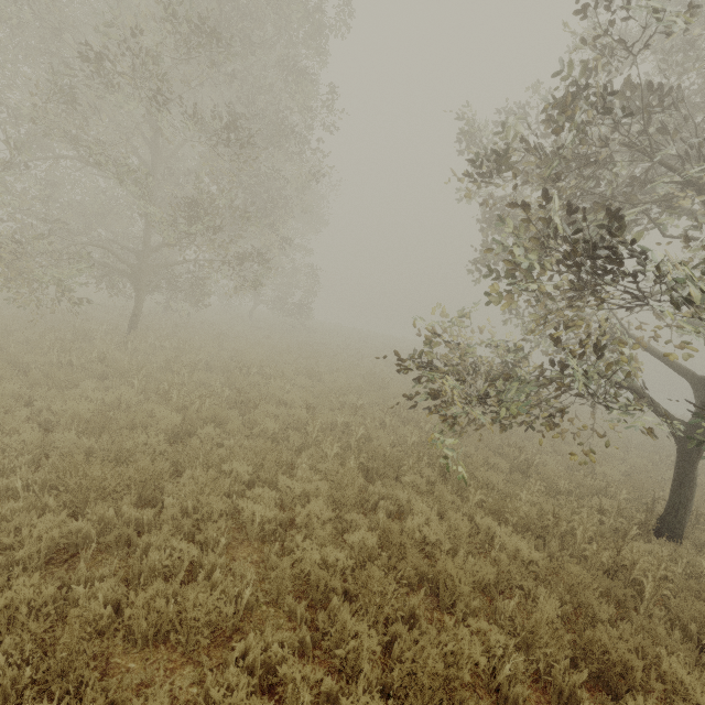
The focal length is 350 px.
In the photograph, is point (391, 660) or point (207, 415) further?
point (207, 415)

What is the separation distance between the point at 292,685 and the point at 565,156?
257 inches

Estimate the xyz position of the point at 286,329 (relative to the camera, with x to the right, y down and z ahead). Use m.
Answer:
(-4.80, -1.65, 25.81)

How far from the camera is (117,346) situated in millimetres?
11961

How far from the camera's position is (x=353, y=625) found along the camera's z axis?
3.67 meters

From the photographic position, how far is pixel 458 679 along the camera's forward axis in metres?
3.50

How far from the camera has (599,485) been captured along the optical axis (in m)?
9.01

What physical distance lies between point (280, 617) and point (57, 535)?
2589 millimetres

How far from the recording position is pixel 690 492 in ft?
24.4

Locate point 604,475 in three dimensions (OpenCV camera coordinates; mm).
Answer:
(7347, 3585, 10289)

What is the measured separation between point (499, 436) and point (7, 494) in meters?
11.6

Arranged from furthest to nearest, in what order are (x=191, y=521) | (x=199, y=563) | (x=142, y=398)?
(x=142, y=398) > (x=191, y=521) > (x=199, y=563)

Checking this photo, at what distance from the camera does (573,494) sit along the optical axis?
8.21 metres

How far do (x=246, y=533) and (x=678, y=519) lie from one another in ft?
29.0

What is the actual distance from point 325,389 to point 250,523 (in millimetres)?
6835

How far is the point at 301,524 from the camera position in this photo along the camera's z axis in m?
5.23

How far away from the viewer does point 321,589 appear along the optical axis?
4.25 m

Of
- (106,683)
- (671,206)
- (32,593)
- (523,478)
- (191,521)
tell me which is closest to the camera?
(106,683)

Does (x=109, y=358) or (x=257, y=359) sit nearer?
(x=109, y=358)

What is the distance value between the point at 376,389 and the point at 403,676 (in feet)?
36.3

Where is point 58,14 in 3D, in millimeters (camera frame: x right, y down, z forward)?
(-7593, -8733, 9117)

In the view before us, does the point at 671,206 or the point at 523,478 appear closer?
the point at 671,206
